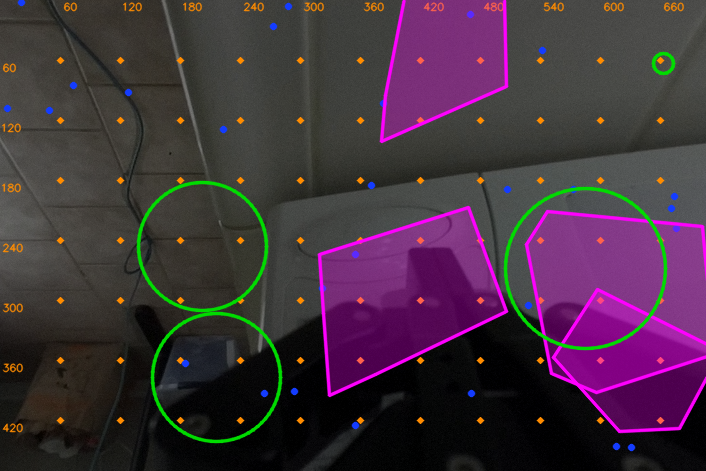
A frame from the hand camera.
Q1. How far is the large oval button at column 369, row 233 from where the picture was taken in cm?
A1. It's 20.6 cm away.

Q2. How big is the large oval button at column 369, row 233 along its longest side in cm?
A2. About 6.4 cm, I think.

